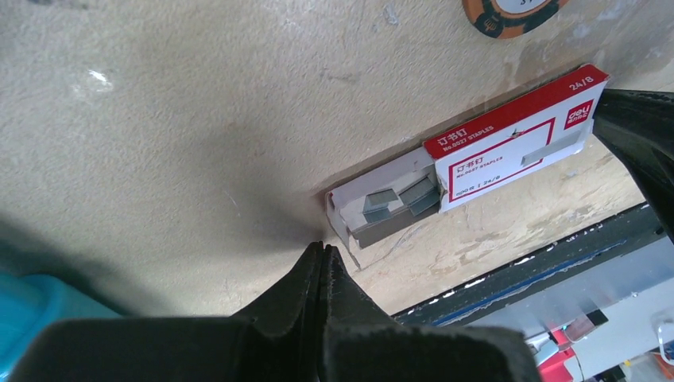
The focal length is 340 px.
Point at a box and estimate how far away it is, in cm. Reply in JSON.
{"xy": [534, 130], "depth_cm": 12.5}
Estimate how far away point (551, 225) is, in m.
0.247
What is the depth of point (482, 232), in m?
0.212
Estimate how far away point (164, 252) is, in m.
0.123
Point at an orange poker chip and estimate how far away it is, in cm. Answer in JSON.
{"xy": [504, 19], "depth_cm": 9.4}
